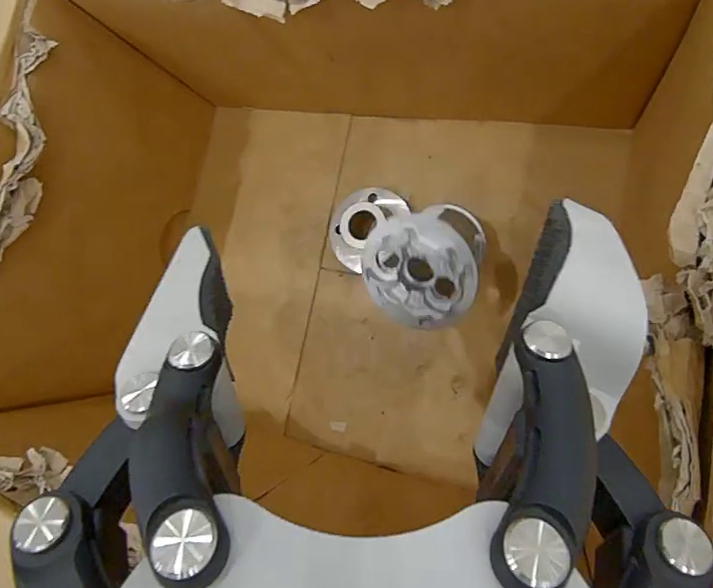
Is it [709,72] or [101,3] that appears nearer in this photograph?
[709,72]

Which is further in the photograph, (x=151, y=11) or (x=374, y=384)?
(x=374, y=384)

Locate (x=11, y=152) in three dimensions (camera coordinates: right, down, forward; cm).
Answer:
(-17.0, -6.7, 22.9)

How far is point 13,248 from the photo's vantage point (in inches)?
9.63

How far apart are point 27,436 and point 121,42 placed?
0.216m

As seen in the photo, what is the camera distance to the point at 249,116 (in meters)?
0.346

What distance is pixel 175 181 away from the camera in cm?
33.5

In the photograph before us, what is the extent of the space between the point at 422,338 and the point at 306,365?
3.17 inches

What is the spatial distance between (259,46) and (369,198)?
0.366ft

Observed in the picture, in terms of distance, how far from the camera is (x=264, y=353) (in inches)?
13.32

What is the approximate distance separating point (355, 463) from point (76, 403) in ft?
0.549

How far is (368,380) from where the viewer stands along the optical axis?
0.315 meters

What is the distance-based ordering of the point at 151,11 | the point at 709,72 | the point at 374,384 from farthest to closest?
the point at 374,384
the point at 151,11
the point at 709,72

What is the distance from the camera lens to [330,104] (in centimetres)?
30.6

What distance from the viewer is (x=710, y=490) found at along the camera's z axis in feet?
0.393

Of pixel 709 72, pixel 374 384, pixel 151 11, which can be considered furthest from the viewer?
pixel 374 384

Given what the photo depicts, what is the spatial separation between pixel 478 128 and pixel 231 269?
0.648 ft

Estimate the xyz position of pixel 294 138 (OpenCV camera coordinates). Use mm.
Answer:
(-49, -109, 334)

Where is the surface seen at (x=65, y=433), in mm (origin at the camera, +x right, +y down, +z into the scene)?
(-149, 71, 258)

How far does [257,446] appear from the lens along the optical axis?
308 mm

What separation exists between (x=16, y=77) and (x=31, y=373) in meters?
0.155

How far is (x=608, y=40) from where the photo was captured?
0.178 metres
